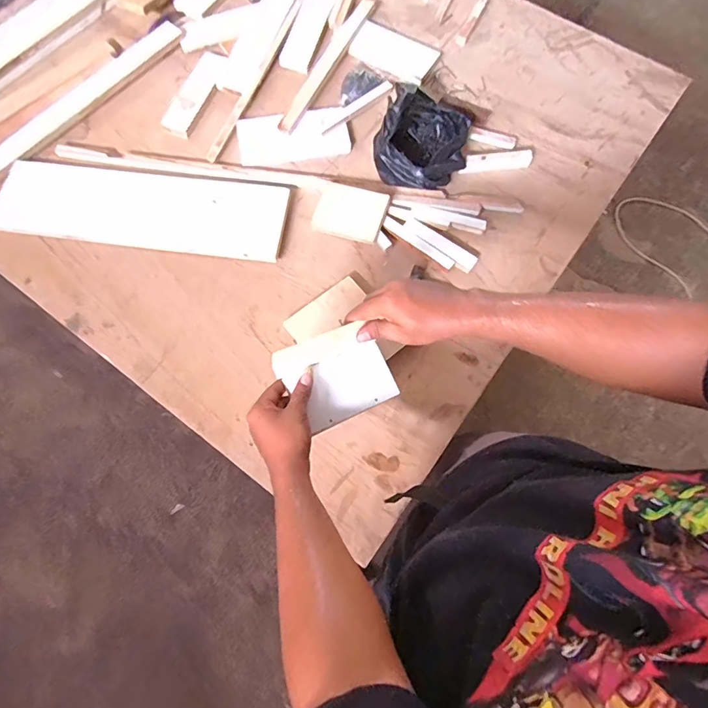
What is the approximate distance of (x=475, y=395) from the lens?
0.76 m

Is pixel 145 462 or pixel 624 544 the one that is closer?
pixel 624 544

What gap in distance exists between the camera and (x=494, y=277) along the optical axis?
81.8 centimetres

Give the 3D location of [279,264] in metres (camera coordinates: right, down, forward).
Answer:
(-0.134, -0.160, 0.813)

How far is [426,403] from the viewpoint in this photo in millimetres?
752

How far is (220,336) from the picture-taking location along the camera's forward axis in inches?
30.60

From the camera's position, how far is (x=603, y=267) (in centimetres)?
162.0

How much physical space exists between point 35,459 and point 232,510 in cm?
59.7

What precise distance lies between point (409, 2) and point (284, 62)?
12.61 inches

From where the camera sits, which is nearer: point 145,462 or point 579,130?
point 579,130

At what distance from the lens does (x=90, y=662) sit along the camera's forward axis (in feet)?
3.86

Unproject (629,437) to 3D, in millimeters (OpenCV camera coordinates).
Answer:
(813, 248, 1350)

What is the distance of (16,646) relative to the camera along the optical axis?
114.3cm

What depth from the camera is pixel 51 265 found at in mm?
801

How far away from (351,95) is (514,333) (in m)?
0.68

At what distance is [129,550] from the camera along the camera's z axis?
1277 millimetres

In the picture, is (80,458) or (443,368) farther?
(80,458)

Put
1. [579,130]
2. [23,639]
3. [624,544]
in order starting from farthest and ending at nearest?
1. [23,639]
2. [579,130]
3. [624,544]

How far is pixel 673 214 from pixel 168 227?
1709mm

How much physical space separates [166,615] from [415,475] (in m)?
0.97

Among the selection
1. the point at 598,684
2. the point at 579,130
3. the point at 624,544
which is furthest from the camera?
the point at 579,130

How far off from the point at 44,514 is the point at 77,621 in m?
0.30

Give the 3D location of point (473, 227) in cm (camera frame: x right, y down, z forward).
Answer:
(21.9, -23.2, 83.9)
